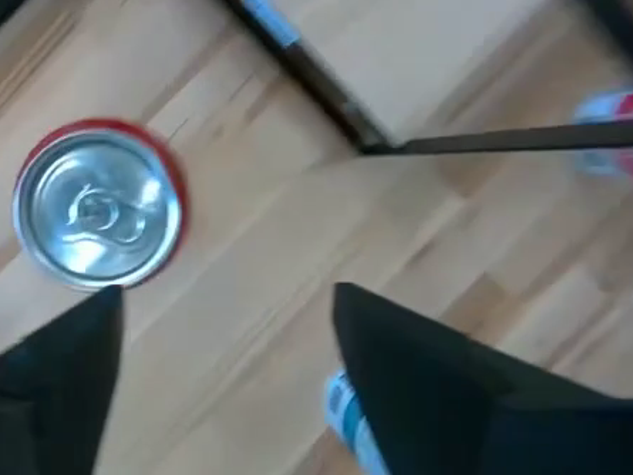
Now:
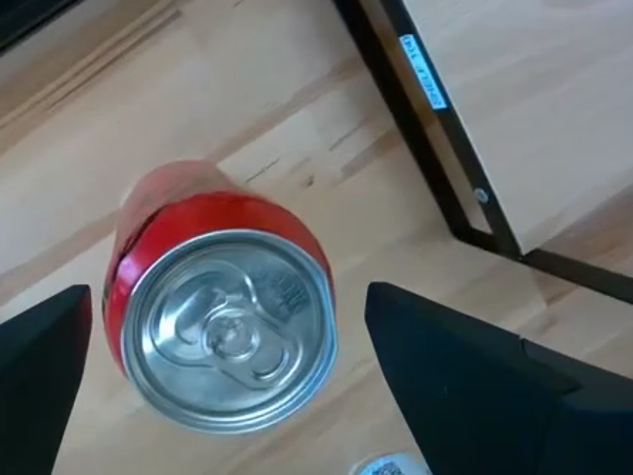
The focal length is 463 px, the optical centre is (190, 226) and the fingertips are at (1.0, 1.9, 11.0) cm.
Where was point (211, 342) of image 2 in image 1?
[82, 220]
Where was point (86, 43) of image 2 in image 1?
[11, 59]
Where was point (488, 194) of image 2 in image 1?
[355, 104]
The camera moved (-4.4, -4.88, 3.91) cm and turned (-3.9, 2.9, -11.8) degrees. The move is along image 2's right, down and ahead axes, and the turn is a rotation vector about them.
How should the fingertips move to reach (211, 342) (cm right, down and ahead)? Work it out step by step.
Match in image 1: (82, 220)
Lens distortion: small
Corrected for the turn = (82, 220) rotated by (3.9, -2.9, 11.8) degrees = (63, 164)
Parallax in y = 164 - 342 = -178 px
Pixels from centre = 164 - 226 = -62 px
Depth = (focal length * move down - pixels from centre * move ahead) / parallax = (463 * (-4.88) - (-62) * 3.91) / (-178) = (-2259.44 - (-242.42)) / (-178) = -2017.02 / (-178) = 11.3 cm
Right of the camera = (x - centre x) * depth / focal length = (211 - 190) * 11.3 / 463 = 0.5 cm
Down from the camera = (y - centre y) * depth / focal length = (342 - 226) * 11.3 / 463 = 2.8 cm
From the fingertips = (right, down, depth) - fingertips = (0.5, 2.8, 11.3) - (1.0, 1.9, 11.0) = (-0.5, 0.9, 0.3) cm
Between the fingers? yes
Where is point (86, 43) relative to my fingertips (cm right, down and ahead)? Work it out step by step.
Match in image 1: (11, 59)
Lens distortion: small
Corrected for the turn = (11, 59) rotated by (3.9, -2.9, 11.8) degrees = (21, -19)
Parallax in x = 21 - 86 = -65 px
Pixels from centre = 21 - 190 = -169 px
Depth = (focal length * move right - pixels from centre * move ahead) / parallax = (463 * (-4.4) - (-169) * 3.91) / (-65) = (-2037.2 - (-660.79)) / (-65) = -1376.41 / (-65) = 21.2 cm
Right of the camera = (x - centre x) * depth / focal length = (86 - 190) * 21.2 / 463 = -4.8 cm
Down from the camera = (y - centre y) * depth / focal length = (43 - 226) * 21.2 / 463 = -8.4 cm
From the fingertips = (right, down, depth) - fingertips = (-4.8, -8.4, 21.2) - (1.0, 1.9, 11.0) = (-5.8, -10.3, 10.2) cm
Between the fingers? no
